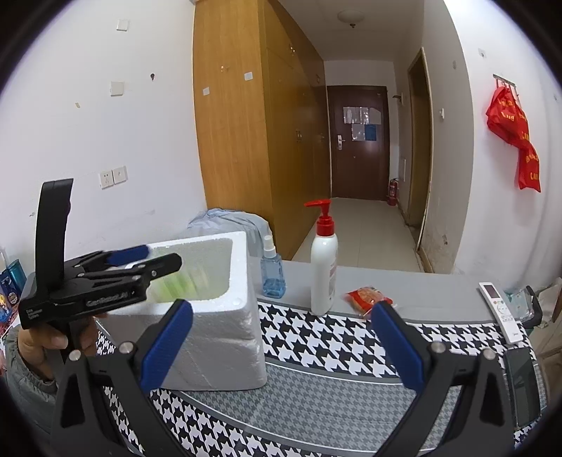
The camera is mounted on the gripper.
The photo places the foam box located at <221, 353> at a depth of 20 centimeters.
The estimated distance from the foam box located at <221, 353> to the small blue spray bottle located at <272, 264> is 22 centimeters.
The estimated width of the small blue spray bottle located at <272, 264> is 4 centimeters.
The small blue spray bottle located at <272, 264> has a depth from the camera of 40 centimeters.
